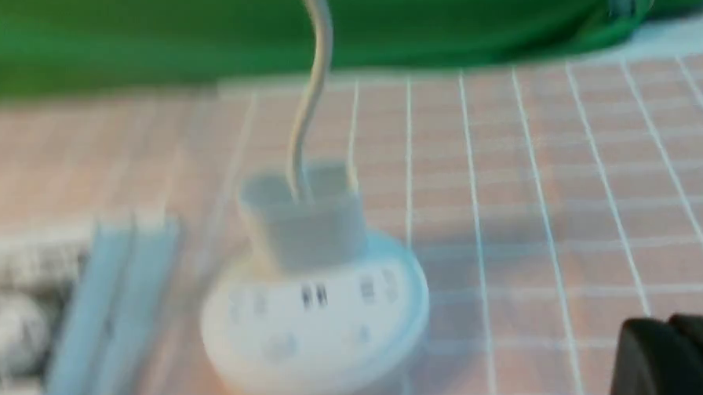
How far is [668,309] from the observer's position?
40.7cm

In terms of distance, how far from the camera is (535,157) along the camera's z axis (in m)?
0.525

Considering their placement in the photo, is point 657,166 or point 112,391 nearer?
point 112,391

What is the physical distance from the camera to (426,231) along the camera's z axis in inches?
19.01

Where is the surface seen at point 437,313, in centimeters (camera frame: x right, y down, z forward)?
(5.2, 7.0, 42.8)

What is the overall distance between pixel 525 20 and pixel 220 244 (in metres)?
0.333

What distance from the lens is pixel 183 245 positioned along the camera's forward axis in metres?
0.503

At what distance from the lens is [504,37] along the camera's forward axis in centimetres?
62.5

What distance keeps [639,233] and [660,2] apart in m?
0.281

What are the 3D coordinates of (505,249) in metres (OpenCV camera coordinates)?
(0.101, 0.034, 0.460)

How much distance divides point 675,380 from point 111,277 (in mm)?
418

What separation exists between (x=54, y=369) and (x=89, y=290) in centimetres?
6.1

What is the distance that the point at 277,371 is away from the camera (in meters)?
0.380

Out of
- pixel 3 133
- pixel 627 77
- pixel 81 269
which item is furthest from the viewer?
pixel 3 133

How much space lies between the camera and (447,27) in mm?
629

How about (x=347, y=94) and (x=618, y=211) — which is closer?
(x=618, y=211)

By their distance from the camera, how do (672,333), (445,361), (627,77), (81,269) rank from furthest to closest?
(627,77)
(81,269)
(445,361)
(672,333)

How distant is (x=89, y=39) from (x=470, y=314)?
433 mm

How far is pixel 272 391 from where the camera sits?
38.0cm

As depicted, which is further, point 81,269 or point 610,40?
point 610,40

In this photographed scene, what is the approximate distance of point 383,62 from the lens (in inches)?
25.40

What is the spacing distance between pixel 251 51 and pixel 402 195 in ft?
0.749

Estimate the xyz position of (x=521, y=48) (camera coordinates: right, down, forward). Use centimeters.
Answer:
(15.2, -13.4, 62.7)
